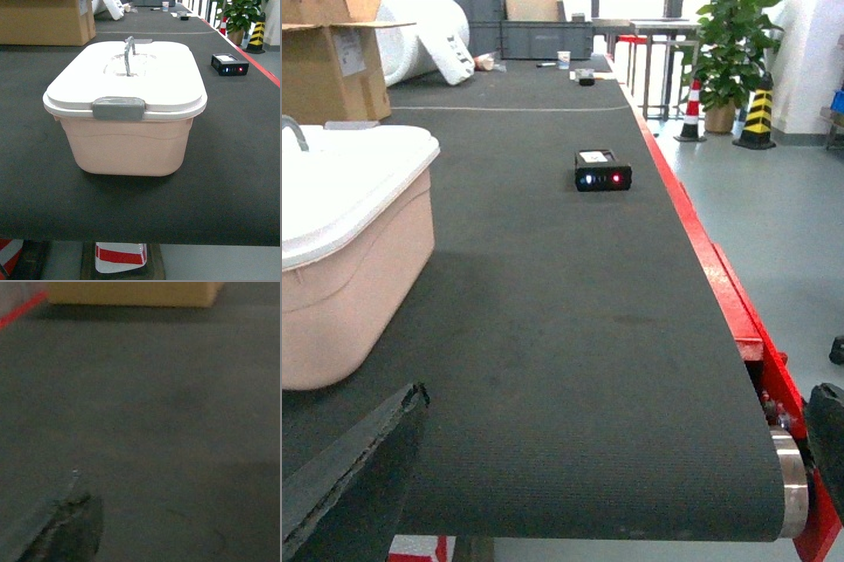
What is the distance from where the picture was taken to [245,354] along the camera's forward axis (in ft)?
3.102

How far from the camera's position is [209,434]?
2.359 ft

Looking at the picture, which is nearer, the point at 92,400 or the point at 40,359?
the point at 92,400

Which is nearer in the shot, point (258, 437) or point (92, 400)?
point (258, 437)

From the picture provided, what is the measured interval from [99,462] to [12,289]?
82.6 cm

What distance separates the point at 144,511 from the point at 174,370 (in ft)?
1.290

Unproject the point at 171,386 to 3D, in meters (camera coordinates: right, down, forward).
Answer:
(0.058, -0.065, 0.864)

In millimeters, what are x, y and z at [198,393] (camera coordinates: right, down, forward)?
(103, -51, 831)

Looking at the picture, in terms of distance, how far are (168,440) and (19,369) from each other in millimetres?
424

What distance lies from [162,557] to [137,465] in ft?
0.568

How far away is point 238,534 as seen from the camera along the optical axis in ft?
1.758

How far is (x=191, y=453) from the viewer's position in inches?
26.76

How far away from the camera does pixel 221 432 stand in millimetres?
718

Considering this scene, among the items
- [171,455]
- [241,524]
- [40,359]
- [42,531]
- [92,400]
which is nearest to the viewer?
[42,531]

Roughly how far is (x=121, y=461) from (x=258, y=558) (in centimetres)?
25.9

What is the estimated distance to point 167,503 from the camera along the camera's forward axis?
0.600 meters

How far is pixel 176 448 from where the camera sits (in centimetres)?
69.7

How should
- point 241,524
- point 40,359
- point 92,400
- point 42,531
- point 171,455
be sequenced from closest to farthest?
point 42,531
point 241,524
point 171,455
point 92,400
point 40,359

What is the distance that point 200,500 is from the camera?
594 mm

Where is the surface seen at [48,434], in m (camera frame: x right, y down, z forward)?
(-0.139, 0.018, 0.778)

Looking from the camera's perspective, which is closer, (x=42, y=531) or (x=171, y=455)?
(x=42, y=531)

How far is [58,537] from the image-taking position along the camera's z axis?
0.288 ft

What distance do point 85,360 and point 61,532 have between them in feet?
3.060
